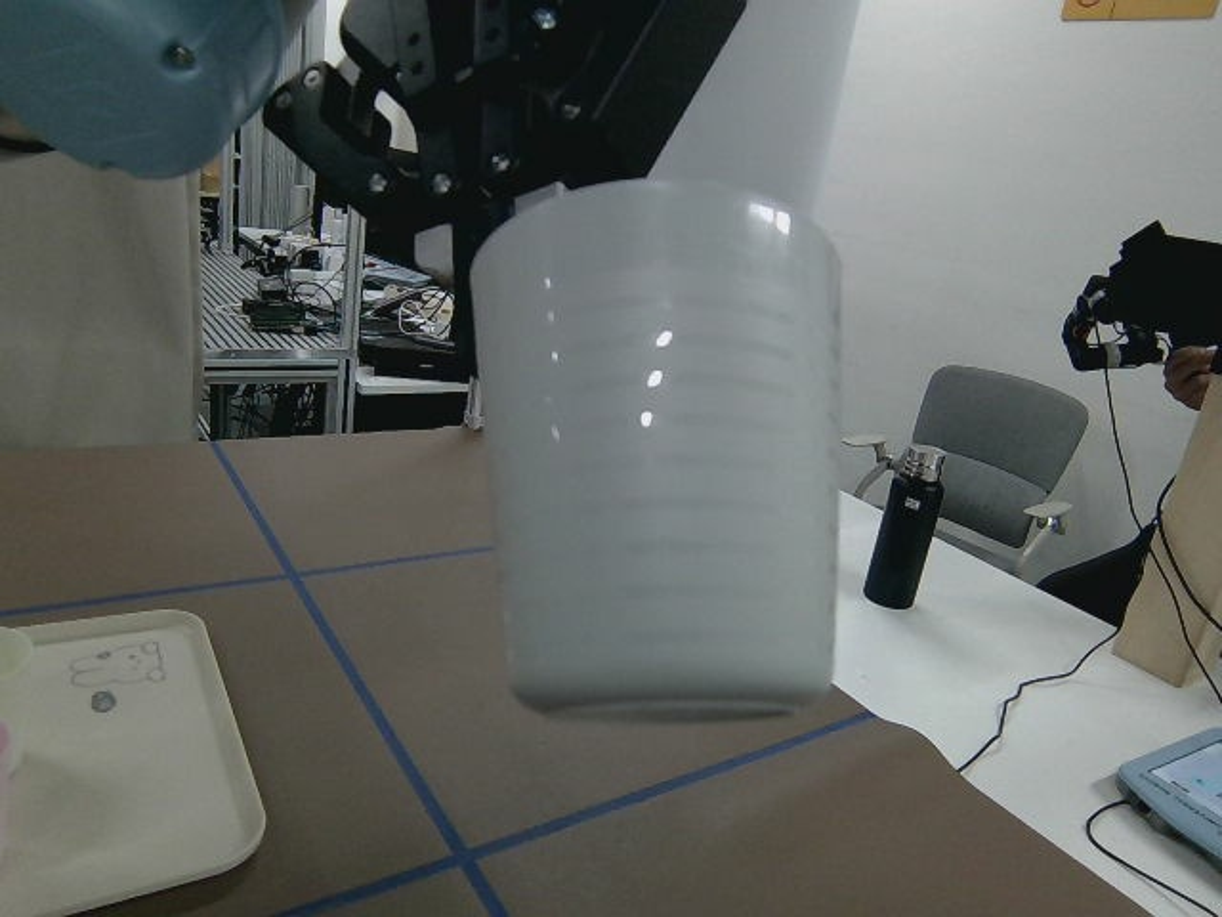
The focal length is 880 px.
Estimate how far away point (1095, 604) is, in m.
1.389
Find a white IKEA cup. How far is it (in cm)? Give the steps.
Pixel: (659, 319)
Opposite edges: (654, 182), (654, 715)
Size in the image = 715 - 182 = 533 px
True size ≈ 8.9 cm
Depth = focal length × true size / size in the image = 880 × 8.9 / 533 = 14.7 cm
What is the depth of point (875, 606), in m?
1.241
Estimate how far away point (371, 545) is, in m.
0.961
